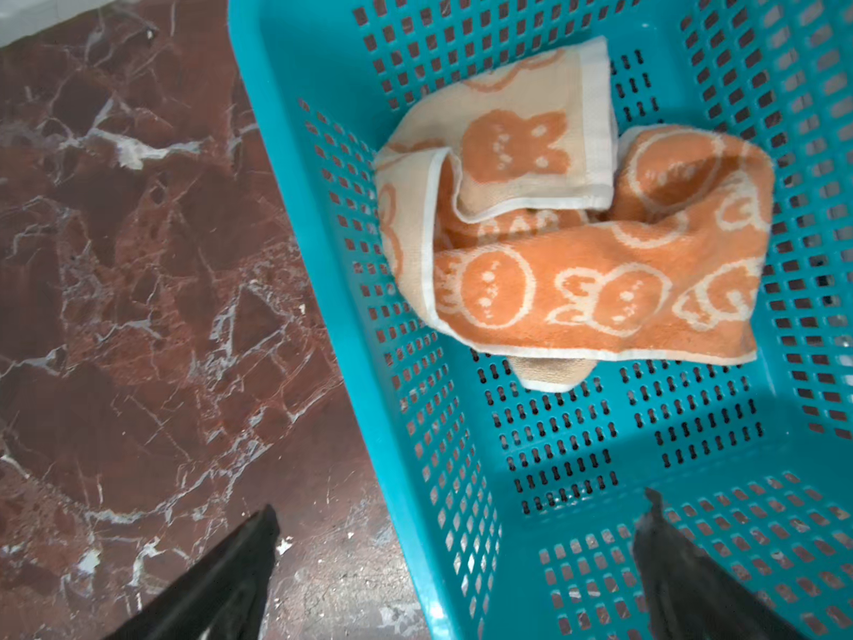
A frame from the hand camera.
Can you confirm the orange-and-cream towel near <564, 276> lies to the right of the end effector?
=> yes
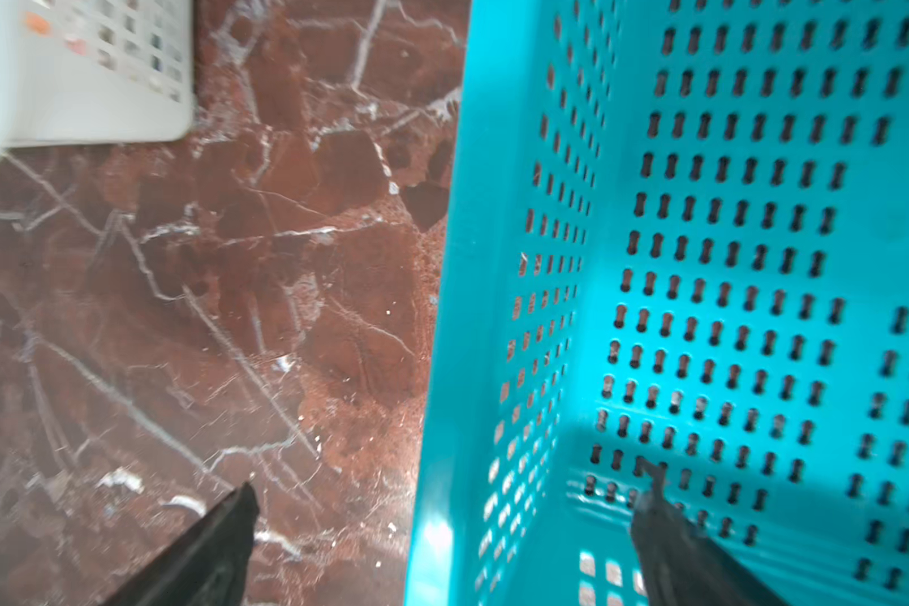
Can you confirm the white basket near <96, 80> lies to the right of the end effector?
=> no
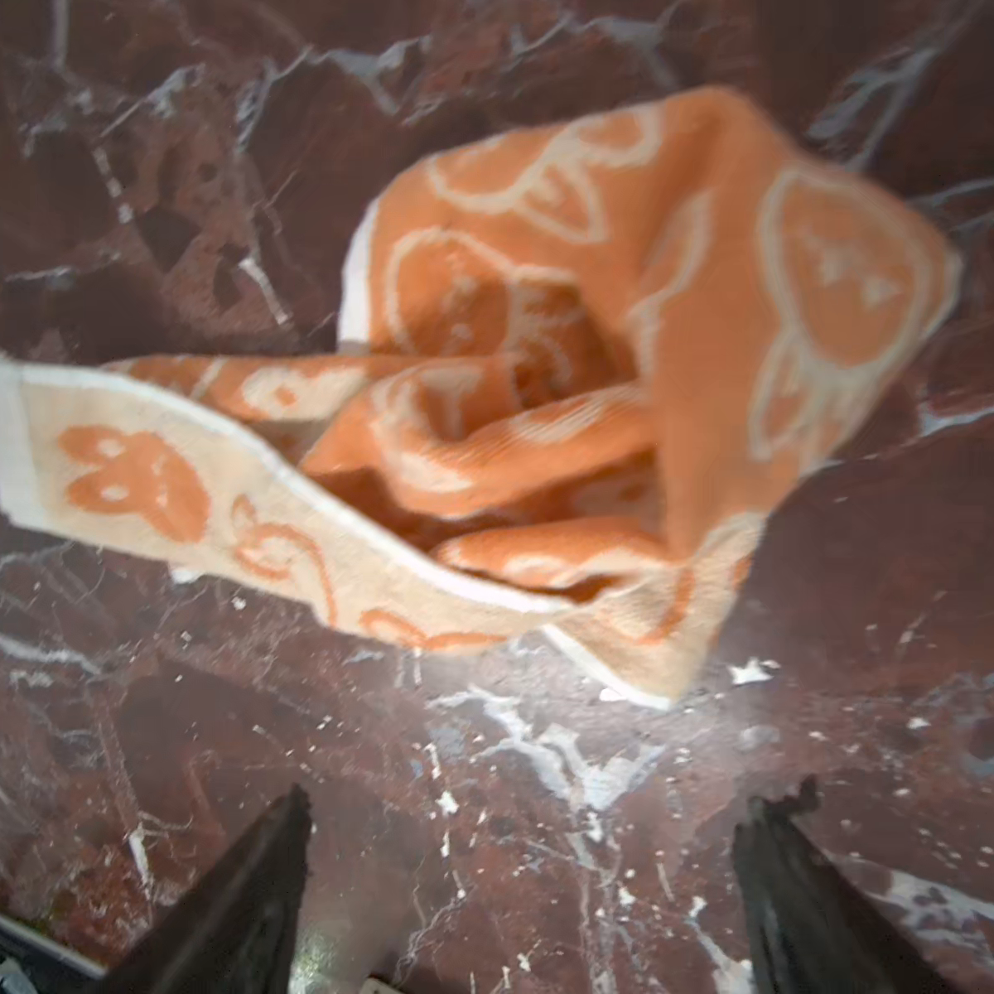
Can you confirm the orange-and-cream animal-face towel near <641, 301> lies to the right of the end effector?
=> yes
